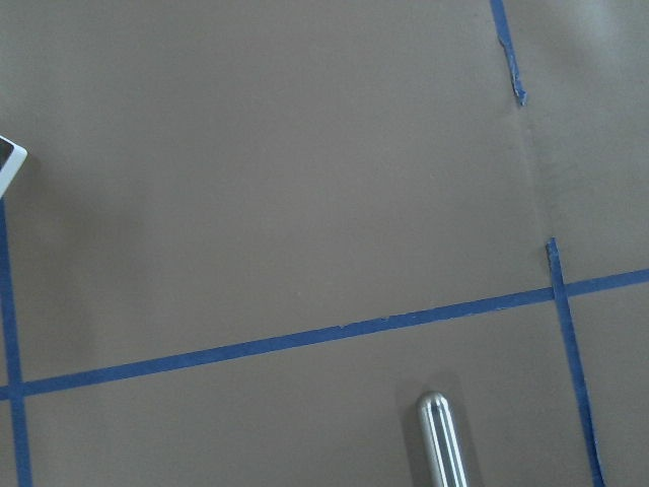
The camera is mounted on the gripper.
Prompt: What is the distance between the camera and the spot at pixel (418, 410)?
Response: 34.1 cm

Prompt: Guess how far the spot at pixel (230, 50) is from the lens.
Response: 36.6 cm

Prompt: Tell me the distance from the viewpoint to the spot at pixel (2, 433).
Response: 33.0 cm

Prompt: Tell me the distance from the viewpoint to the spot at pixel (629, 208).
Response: 36.5 cm

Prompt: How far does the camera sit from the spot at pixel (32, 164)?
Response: 35.1 cm

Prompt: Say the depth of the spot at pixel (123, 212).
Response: 34.9 cm

